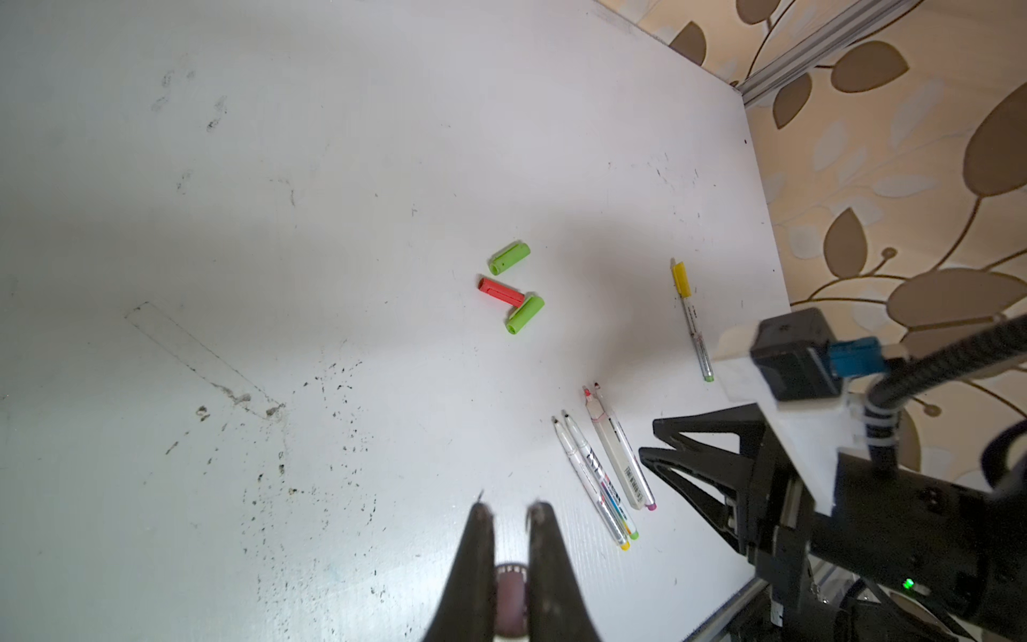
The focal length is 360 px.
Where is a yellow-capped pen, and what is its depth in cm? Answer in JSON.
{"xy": [679, 273], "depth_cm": 43.2}
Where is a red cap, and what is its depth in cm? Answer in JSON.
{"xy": [493, 288], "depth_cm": 29.2}
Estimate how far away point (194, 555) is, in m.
0.18
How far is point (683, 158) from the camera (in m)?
0.51
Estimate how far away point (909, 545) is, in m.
0.17
